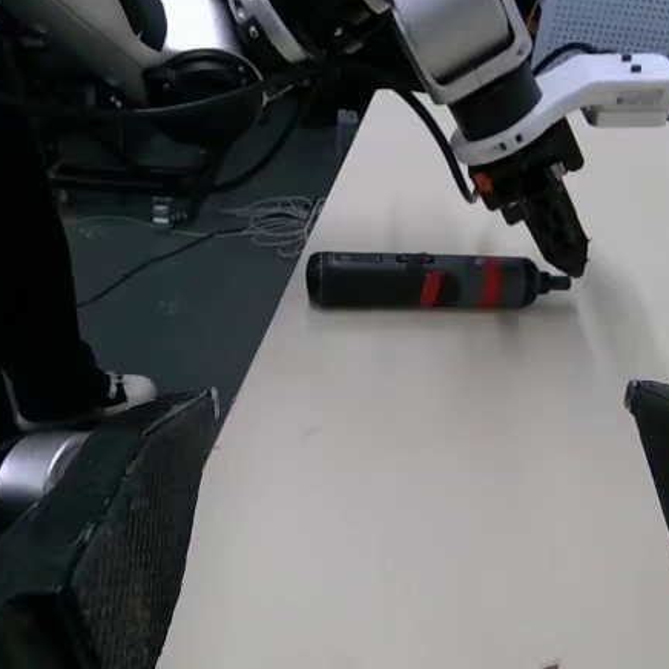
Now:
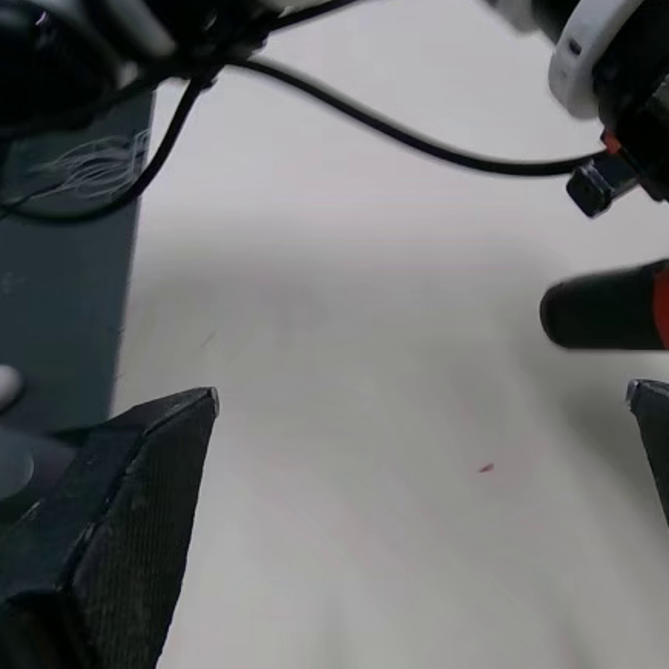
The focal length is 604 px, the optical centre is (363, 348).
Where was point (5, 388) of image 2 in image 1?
[140, 398]
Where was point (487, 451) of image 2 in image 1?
[566, 638]
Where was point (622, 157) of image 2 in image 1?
moved
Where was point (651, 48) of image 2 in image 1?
moved
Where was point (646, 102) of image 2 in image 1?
moved
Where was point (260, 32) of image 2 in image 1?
moved
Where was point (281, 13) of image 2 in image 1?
moved
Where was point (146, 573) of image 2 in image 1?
on the gripper
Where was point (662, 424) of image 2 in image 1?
on the gripper
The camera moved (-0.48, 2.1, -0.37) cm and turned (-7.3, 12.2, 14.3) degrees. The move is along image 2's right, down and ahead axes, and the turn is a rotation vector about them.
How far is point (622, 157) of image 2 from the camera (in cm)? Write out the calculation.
Same point in image 1: it moved, so can't triangulate
Depth ≈ 16.3 cm
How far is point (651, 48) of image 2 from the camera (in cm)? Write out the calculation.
Same point in image 1: it moved, so can't triangulate
Depth ≈ 13.8 cm
